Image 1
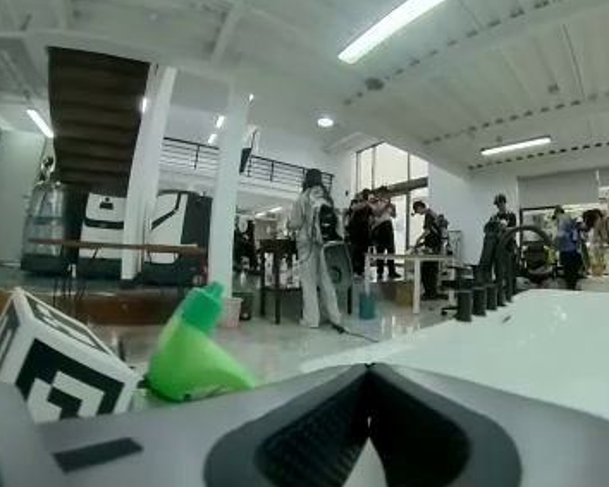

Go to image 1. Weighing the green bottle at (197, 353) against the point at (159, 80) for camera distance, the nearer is the green bottle at (197, 353).
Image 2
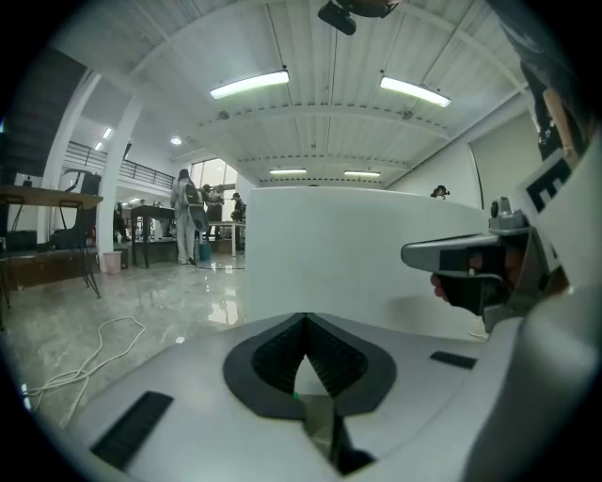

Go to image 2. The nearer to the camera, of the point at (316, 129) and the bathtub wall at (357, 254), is the bathtub wall at (357, 254).
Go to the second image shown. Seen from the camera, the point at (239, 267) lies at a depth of two hundred one centimetres.
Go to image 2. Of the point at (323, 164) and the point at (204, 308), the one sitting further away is the point at (323, 164).
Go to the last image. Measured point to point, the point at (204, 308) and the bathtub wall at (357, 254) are one hundred two centimetres apart.
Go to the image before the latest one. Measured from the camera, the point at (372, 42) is one hundred ninety-four centimetres away.
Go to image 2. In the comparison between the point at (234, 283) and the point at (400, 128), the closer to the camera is the point at (234, 283).
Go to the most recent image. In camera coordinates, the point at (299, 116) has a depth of two hundred twenty-two centimetres.
